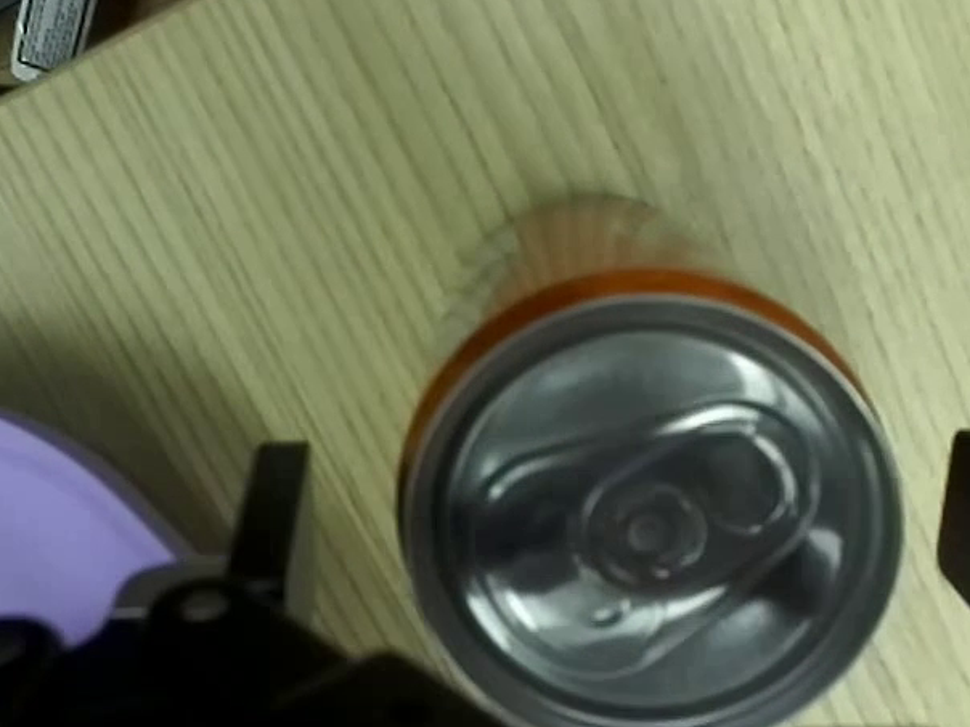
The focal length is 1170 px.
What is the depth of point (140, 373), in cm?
23.9
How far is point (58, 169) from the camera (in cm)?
23.2
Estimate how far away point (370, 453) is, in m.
0.24
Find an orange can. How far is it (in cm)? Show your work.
Position in the image: (651, 528)
Edges: (444, 359), (852, 661)
Apparent size = √((852 − 444)² + (661 − 359)²) = 508 px
True size ≈ 5.7 cm
Depth = focal length × true size / apparent size = 1170 × 5.7 / 508 = 13.1 cm
